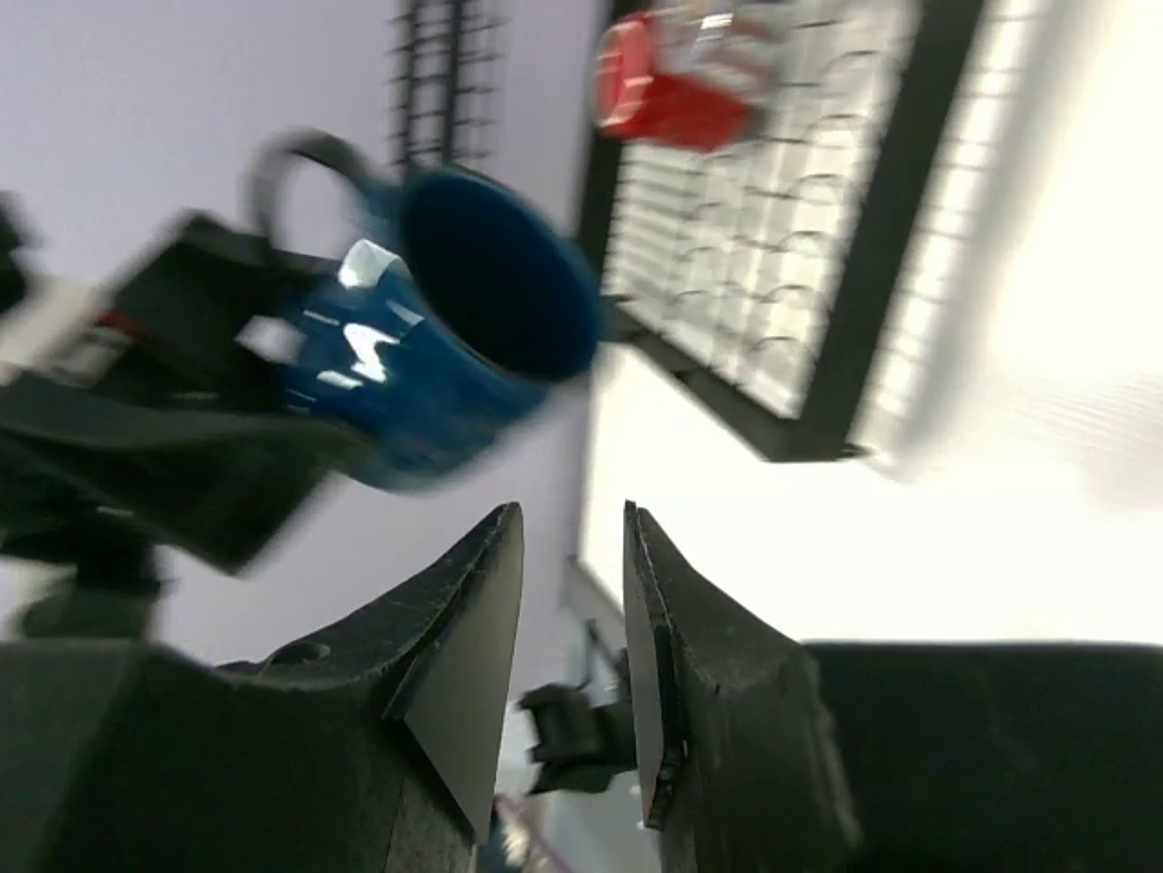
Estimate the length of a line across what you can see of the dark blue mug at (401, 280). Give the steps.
Actual size: about 9.8 cm
Edge pixels: (281, 374), (511, 195)
Size in the image = sqrt((511 - 281)^2 + (374 - 195)^2) = 291 px
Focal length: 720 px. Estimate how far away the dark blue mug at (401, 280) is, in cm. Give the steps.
Depth = focal length * actual size / size in the image = 720 * 9.8 / 291 = 24.2 cm
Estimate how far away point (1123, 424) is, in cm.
30.7
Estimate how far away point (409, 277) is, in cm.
19.6
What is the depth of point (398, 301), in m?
0.199
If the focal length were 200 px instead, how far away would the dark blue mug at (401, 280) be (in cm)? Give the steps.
Depth = focal length * actual size / size in the image = 200 * 9.8 / 291 = 6.7 cm
